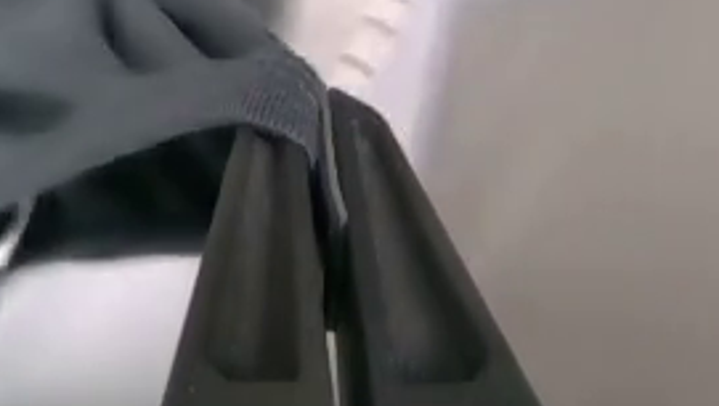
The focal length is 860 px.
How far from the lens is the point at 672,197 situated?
1121 mm

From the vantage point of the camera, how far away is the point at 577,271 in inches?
45.15

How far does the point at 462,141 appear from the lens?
4.520ft

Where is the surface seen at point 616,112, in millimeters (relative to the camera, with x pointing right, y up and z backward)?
(347, 128, -1239)

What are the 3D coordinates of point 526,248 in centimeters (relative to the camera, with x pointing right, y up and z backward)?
(21.7, -5.7, -120.9)

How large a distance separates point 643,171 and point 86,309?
72.4 centimetres

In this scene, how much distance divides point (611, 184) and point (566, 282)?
0.147 m

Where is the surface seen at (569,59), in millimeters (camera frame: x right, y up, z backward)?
(308, 220, -1337)

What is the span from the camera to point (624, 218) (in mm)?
1145

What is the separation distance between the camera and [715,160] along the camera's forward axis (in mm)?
1114

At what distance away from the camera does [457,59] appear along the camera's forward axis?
1.483 m

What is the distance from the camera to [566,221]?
119.2 centimetres

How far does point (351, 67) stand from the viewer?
65.1 centimetres

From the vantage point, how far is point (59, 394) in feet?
2.996
